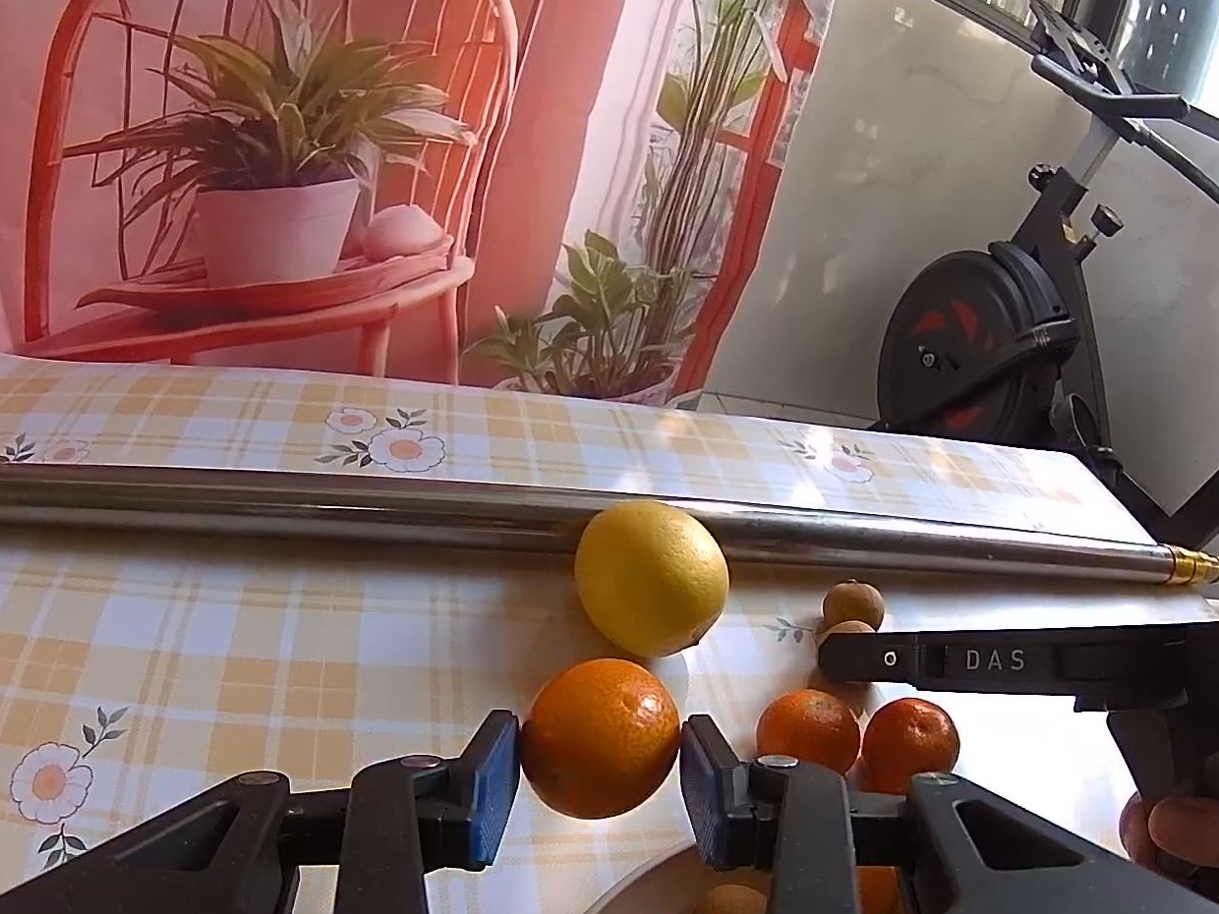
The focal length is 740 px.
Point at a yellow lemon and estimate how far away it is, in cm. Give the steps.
Position in the image: (652, 591)
Opposite edges: (591, 519), (706, 634)
Size in pixels = sqrt((706 - 591)^2 + (634 - 519)^2) = 163 px
True size: about 6.0 cm
Depth = focal length * true size / size in pixels = 740 * 6.0 / 163 = 27.2 cm
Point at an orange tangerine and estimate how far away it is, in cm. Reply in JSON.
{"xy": [601, 737], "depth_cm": 13.7}
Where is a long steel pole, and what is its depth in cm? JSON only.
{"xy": [215, 500], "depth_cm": 26.8}
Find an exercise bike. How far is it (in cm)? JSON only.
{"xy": [1032, 322], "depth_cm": 102.6}
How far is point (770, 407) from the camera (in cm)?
158.6
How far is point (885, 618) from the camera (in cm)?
34.0
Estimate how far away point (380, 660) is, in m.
0.258
